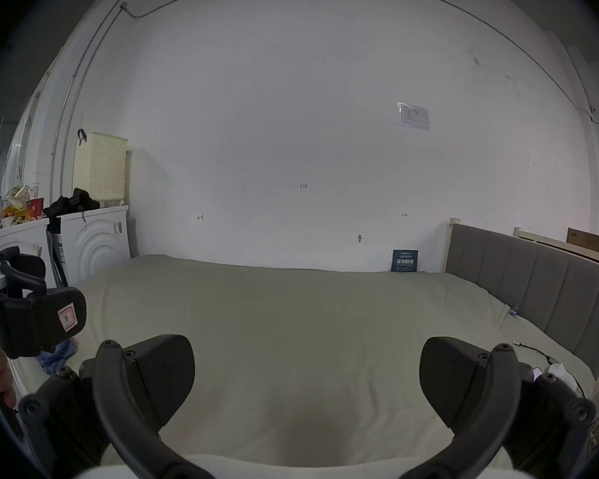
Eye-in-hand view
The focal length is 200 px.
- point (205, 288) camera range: 79.9 cm
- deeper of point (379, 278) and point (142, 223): point (142, 223)
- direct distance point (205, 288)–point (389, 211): 104.0 cm
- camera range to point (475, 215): 104.2 cm
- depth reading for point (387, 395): 31.3 cm
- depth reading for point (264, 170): 110.8 cm
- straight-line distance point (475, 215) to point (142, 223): 238.8 cm
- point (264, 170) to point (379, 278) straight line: 87.2 cm
